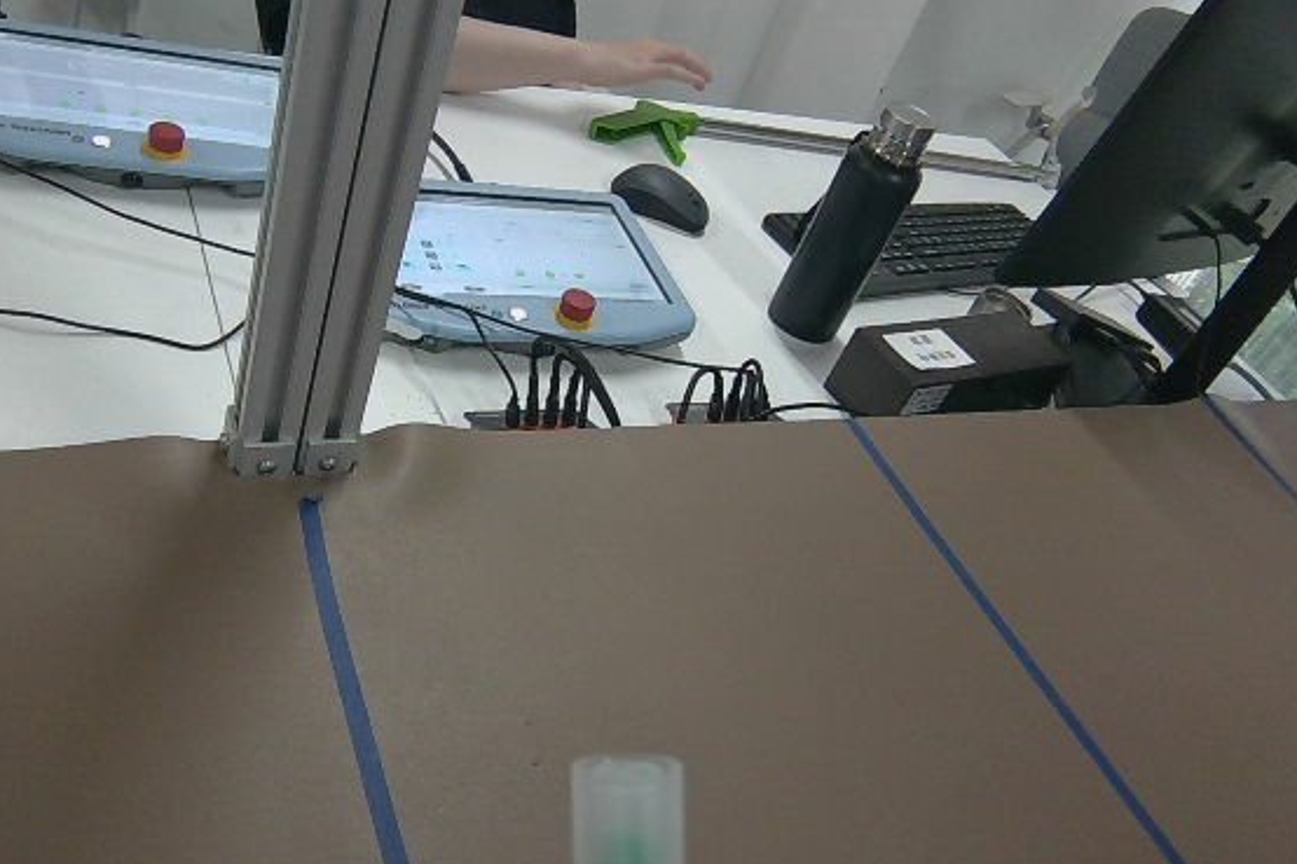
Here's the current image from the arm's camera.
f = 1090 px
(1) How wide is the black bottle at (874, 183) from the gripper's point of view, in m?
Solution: Somewhere near 0.067 meters.
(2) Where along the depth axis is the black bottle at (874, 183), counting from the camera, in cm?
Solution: Close to 94.4 centimeters.
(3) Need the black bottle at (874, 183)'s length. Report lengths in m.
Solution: I'd say 0.228 meters.
